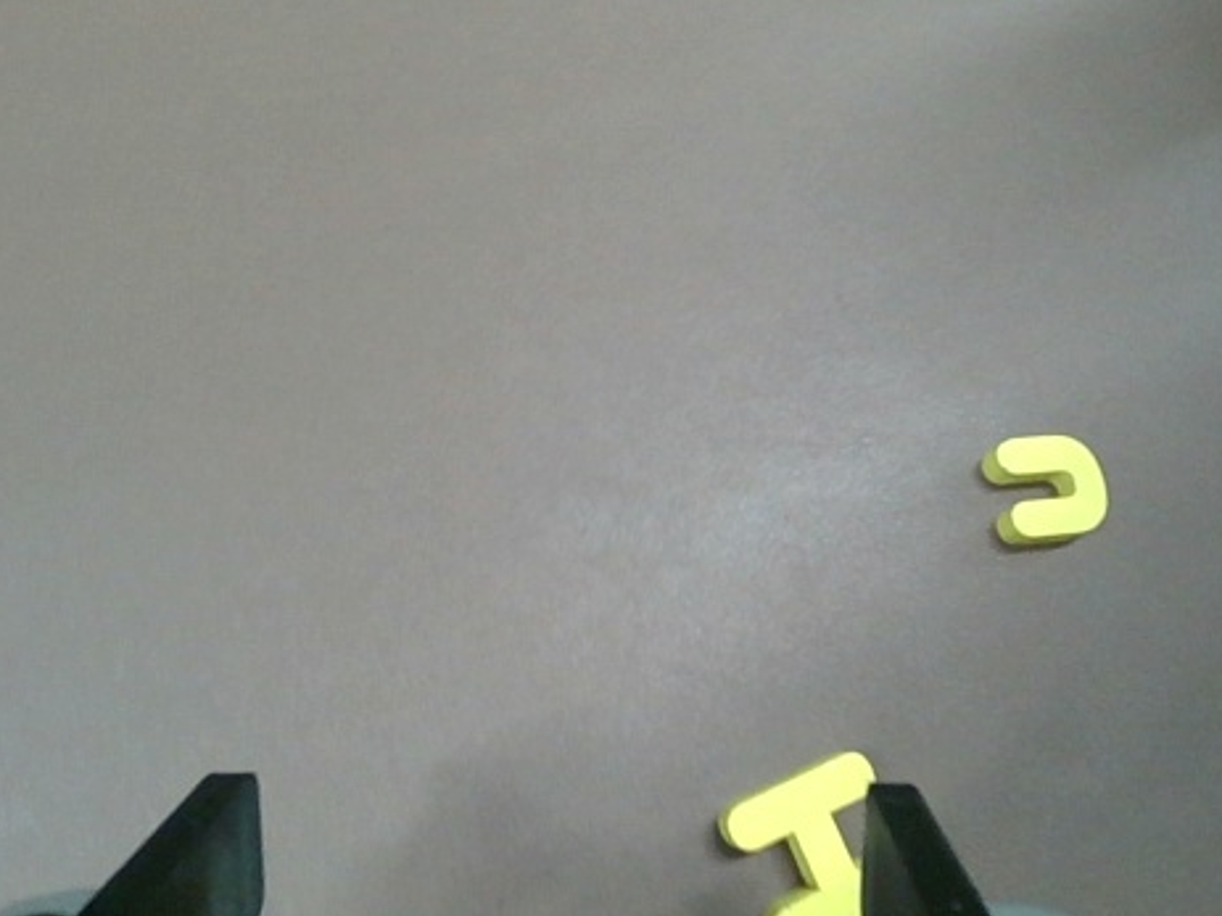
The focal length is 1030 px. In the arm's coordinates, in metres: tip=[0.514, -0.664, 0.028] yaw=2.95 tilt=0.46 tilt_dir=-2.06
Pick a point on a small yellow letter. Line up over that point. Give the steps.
Small yellow letter: pixel (793, 811)
Where the gripper would land: (549, 832)
Gap right in the picture ≈ 0.047 m
Gap up in the picture ≈ 0.003 m
Picture right, in the arm's axes = (cos(yaw), sin(yaw)) = (cos(2.95), sin(2.95)) = (-0.982, 0.190)
Picture up, in the arm's axes = (-sin(yaw), cos(yaw)) = (-0.190, -0.982)
Move = gap right × picture right + gap up × picture up = 0.047 × (-0.982, 0.190) + 0.003 × (-0.190, -0.982) = (-0.047, 0.006) m
Target = tip + move = (0.514, -0.664) + (-0.047, 0.006) = (0.467, -0.658) m
Distance to move = √((-0.047)² + 0.006²) = 0.047 m
Lined up before moving (within 0.02 m)? 0.047 ≥ 0.02, so no
